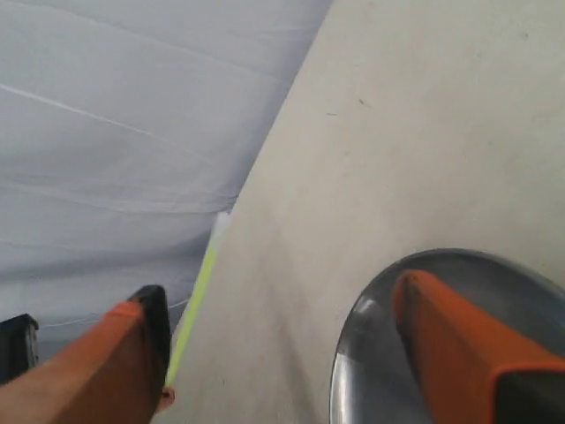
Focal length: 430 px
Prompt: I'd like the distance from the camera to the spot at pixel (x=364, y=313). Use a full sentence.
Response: Measured from the camera, the spot at pixel (x=364, y=313) is 106 millimeters away.

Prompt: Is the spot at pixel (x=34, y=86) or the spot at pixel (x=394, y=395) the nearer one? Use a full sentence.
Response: Of the spot at pixel (x=34, y=86) and the spot at pixel (x=394, y=395), the lower depth value goes to the spot at pixel (x=394, y=395).

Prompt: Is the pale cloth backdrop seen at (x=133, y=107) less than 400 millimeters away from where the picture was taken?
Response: nope

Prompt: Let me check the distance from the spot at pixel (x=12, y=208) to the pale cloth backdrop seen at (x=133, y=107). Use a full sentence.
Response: The spot at pixel (x=12, y=208) and the pale cloth backdrop seen at (x=133, y=107) sit about 263 millimeters from each other.

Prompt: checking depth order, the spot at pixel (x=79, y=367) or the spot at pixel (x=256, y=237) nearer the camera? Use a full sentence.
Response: The nearer to the camera, of the spot at pixel (x=79, y=367) and the spot at pixel (x=256, y=237), is the spot at pixel (x=79, y=367).

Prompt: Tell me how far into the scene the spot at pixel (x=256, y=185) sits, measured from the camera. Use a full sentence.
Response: Judging by eye, the spot at pixel (x=256, y=185) is 696 millimeters from the camera.

